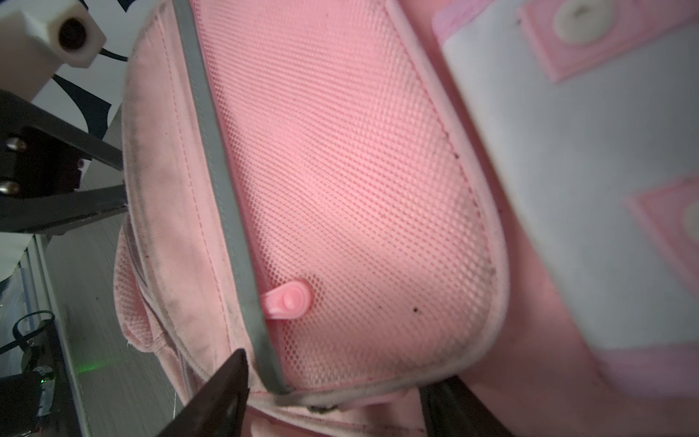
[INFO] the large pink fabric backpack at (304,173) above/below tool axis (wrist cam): Up: 6 centimeters.
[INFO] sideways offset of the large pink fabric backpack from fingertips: Left: 1 centimeter.
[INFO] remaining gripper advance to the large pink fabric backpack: 3 centimeters.
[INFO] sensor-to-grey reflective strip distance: 9 centimeters.
